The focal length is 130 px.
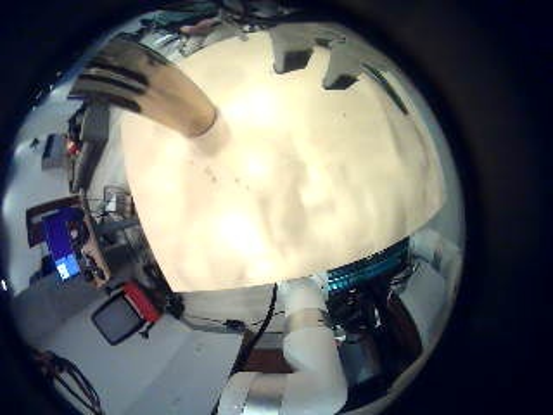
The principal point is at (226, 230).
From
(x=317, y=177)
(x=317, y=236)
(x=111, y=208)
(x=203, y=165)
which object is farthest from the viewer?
(x=111, y=208)

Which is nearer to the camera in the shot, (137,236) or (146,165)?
(146,165)

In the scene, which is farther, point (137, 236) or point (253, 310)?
point (137, 236)

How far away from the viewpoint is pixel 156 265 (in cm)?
150.3

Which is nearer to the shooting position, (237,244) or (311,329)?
(311,329)

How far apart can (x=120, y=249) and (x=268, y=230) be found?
221.2 cm

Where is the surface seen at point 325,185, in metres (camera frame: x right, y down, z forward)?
(0.189, -0.086, 0.204)

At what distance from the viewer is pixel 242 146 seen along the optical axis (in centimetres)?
23.8

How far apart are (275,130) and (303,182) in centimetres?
11.9

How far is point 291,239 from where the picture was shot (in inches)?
9.97

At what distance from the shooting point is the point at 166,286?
1.517 metres

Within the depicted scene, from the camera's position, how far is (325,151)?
7.34 inches

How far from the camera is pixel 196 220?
318 mm

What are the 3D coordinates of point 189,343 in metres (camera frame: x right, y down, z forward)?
(-0.527, 1.551, 1.359)

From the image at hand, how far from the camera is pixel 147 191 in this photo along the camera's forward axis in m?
0.352

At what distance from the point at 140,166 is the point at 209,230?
31.8 centimetres

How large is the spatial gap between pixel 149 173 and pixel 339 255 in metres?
0.542

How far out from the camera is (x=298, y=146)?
20.3 centimetres

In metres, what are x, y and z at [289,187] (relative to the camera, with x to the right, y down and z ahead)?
(0.120, -0.083, 0.231)

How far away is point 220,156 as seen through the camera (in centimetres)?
25.9

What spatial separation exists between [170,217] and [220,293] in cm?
121.9

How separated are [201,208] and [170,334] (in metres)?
2.132

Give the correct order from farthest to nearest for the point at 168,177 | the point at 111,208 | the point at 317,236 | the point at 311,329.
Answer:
the point at 111,208
the point at 168,177
the point at 317,236
the point at 311,329
